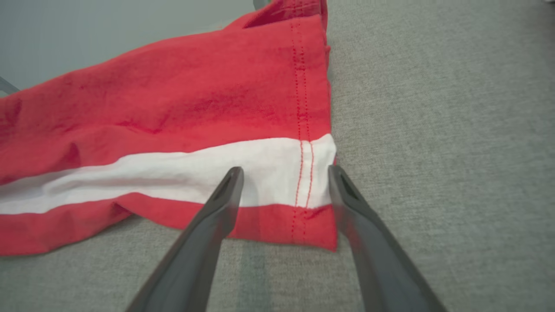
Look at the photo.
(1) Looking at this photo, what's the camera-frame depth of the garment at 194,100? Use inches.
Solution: 5.4 inches.
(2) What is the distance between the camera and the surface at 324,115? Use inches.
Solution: 4.9 inches.
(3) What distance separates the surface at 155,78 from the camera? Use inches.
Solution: 5.7 inches.
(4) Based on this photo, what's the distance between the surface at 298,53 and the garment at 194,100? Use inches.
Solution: 2.8 inches.
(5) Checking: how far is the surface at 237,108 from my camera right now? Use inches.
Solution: 5.3 inches.
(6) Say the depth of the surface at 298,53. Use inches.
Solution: 5.2 inches.
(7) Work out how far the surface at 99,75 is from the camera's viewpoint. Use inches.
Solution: 5.7 inches.
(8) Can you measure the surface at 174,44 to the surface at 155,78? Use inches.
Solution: 1.1 inches.
